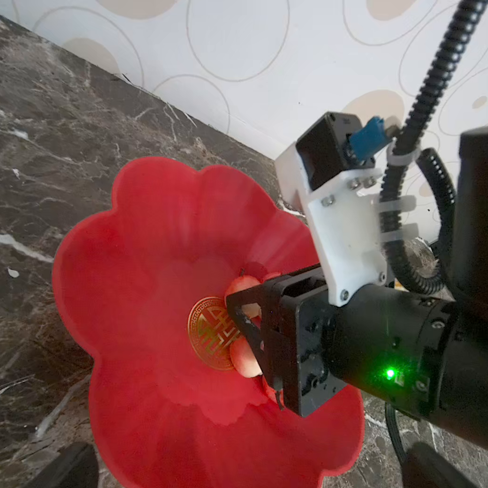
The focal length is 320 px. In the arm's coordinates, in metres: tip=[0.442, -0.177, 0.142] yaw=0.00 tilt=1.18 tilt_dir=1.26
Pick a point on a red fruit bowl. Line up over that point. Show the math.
Red fruit bowl: pixel (194, 438)
Where the gripper would land: (147, 478)
Gap right in the image ≈ 0.040 m
Gap up in the image ≈ 0.024 m
Image right, in the arm's axes = (cos(yaw), sin(yaw)) = (cos(0.00), sin(0.00)) = (1.000, 0.000)
Image up, in the arm's axes = (-sin(yaw), cos(yaw)) = (0.000, 1.000)
Move = gap right × image right + gap up × image up = 0.040 × (1.000, 0.000) + 0.024 × (0.000, 1.000) = (0.040, 0.024) m
Target = tip + move = (0.442, -0.177) + (0.040, 0.024) = (0.482, -0.153) m
Distance to move = √(0.040² + 0.024²) = 0.047 m
Lined up before moving (within 0.02 m)? 0.047 ≥ 0.02, so no
